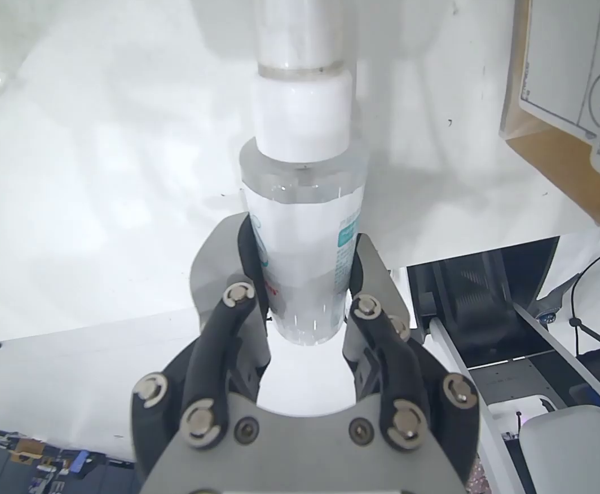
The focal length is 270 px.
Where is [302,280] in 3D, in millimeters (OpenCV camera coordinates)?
(1, 12, 100)

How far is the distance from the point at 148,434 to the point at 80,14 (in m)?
0.112

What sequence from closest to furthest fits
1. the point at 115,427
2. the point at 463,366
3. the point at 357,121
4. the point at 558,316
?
the point at 357,121
the point at 463,366
the point at 558,316
the point at 115,427

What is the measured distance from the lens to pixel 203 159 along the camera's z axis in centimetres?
10.1

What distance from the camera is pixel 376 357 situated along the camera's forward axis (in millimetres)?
77

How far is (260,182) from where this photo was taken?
0.078m

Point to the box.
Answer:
[570, 81]

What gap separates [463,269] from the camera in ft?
2.085

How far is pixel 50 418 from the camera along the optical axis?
6.572 ft

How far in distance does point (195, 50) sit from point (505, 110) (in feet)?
0.343

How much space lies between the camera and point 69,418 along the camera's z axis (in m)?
1.937

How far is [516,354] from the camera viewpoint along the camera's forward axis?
65.1 cm

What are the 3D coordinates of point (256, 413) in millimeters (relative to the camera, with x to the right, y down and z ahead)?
(-10, 39, 63)

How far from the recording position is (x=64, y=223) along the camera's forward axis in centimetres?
12.2

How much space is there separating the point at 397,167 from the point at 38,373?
226.1 cm

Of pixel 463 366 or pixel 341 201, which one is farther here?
pixel 463 366

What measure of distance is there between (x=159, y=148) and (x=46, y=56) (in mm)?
41

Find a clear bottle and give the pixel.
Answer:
[301,205]

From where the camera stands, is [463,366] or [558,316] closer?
[463,366]
